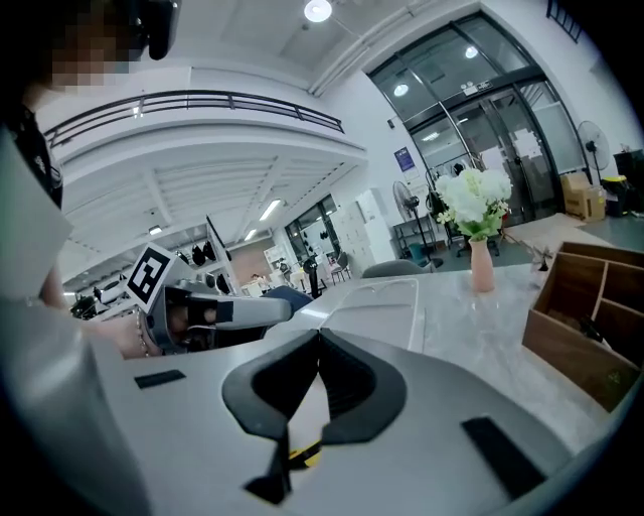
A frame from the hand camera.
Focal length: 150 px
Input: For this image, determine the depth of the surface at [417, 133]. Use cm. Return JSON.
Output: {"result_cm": 234.1}
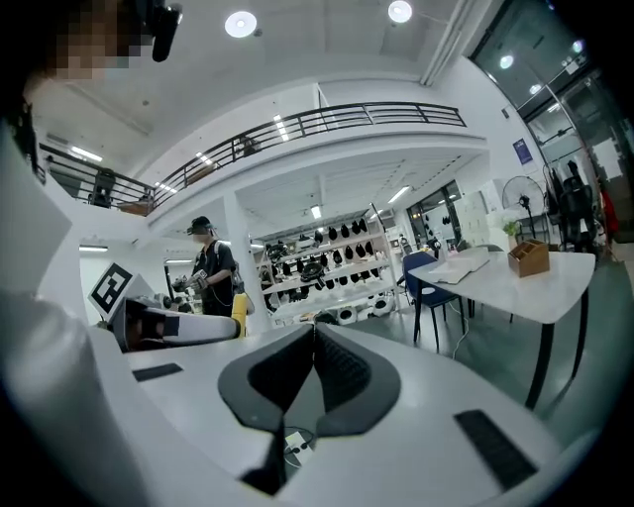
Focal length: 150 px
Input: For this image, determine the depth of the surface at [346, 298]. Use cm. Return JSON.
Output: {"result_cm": 212.7}
